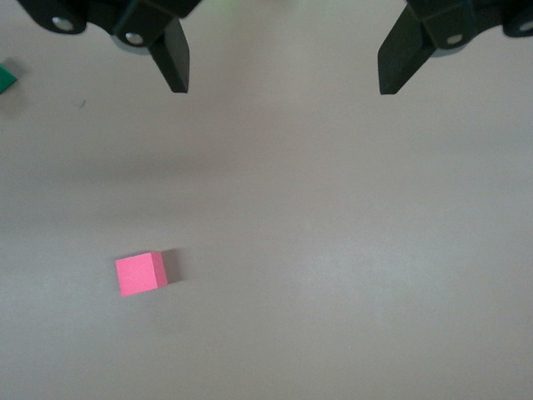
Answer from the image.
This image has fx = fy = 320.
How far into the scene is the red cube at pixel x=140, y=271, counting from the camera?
About 0.525 m

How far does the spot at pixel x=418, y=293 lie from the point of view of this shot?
About 0.590 m

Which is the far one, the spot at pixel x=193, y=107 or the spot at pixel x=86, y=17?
The spot at pixel x=193, y=107

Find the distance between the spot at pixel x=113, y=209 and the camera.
About 0.599 m

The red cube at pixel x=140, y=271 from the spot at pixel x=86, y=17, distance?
About 0.485 m

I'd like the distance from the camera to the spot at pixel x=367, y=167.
About 0.628 m

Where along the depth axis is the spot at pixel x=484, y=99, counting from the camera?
About 0.660 m

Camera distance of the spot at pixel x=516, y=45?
About 0.684 m

